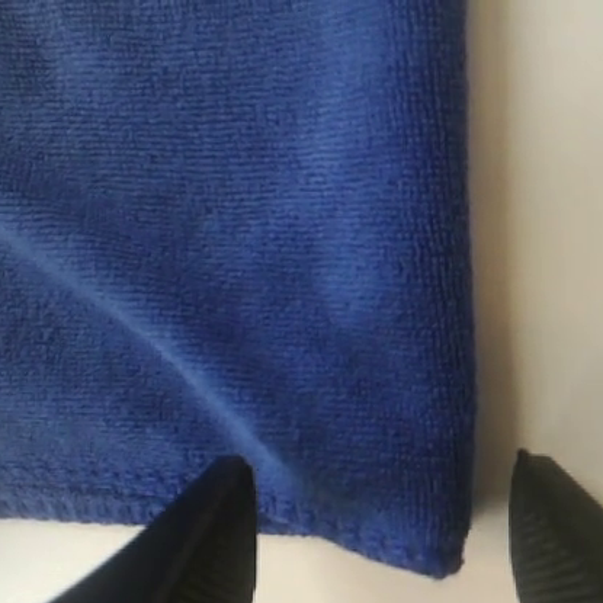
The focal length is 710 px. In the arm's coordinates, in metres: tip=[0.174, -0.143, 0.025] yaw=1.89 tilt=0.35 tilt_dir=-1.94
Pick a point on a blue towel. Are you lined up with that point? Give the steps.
Blue towel: pixel (189, 209)
Where the gripper would land: (382, 506)
Gap right in the picture: about -0.037 m
Gap up in the picture: about 0.049 m
Picture right, in the arm's axes = (cos(yaw), sin(yaw)) = (cos(1.89), sin(1.89)) = (-0.314, 0.949)
Picture up, in the arm's axes = (-sin(yaw), cos(yaw)) = (-0.949, -0.314)
Move = gap right * picture right + gap up * picture up = -0.037 * (-0.314, 0.949) + 0.049 * (-0.949, -0.314) = (-0.035, -0.050) m
Target = tip + move = (0.174, -0.143) + (-0.035, -0.050) = (0.139, -0.193) m
Length of the move = sqrt((-0.035)^2 + (-0.050)^2) = 0.061 m
Lined up (within 0.02 m)? 0.061 >= 0.02, so no
